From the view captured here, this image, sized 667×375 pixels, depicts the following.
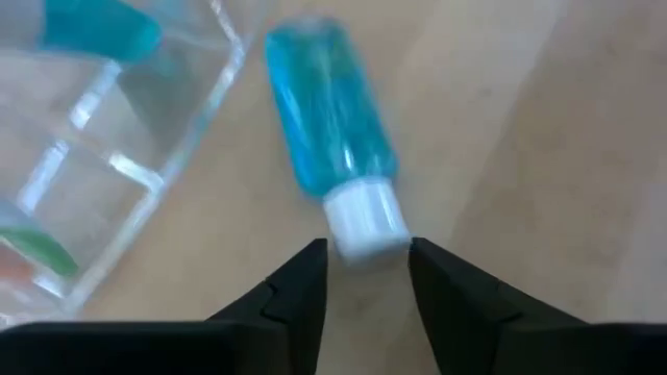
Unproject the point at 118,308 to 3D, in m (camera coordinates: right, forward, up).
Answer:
(-0.073, 0.111, -0.039)

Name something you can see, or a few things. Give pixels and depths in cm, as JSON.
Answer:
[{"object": "teal-blue toothpaste tube", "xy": [332, 115], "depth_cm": 9.8}]

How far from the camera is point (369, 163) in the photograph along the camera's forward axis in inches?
3.79

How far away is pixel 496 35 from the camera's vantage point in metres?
0.121

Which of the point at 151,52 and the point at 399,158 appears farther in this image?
the point at 151,52

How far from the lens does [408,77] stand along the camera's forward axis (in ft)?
0.398

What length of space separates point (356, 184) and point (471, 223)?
0.039 m

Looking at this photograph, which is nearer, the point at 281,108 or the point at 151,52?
the point at 281,108

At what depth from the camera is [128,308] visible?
0.111 m

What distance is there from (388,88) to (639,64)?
83mm

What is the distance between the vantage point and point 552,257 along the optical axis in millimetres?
98

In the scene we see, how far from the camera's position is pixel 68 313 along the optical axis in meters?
0.113

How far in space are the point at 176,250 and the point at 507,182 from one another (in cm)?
11.1

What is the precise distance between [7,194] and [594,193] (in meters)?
0.209

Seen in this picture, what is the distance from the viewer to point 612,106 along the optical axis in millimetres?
108

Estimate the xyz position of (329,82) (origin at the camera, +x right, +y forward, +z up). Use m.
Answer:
(-0.002, 0.101, 0.032)

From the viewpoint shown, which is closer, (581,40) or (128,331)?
(128,331)

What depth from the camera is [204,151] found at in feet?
0.406
